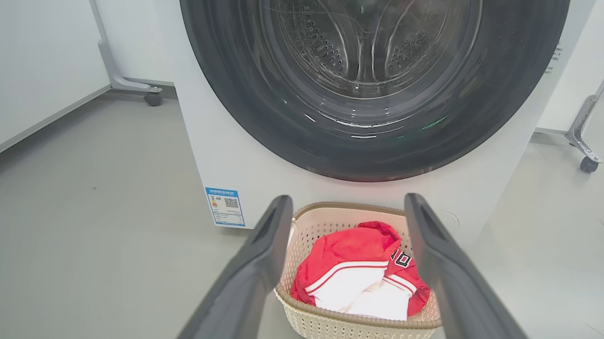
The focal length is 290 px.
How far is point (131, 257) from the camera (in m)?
0.492
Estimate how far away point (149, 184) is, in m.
0.626
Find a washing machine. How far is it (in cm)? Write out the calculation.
Position in the image: (368, 57)
Endpoints: (178, 96), (549, 96)
Size in pixels = 549 − 178 = 371 px
Physical size ≈ 60.6 cm
Distance = focal length × physical size / size in pixels = 290 × 60.6 / 371 = 47.4 cm
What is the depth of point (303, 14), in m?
0.442
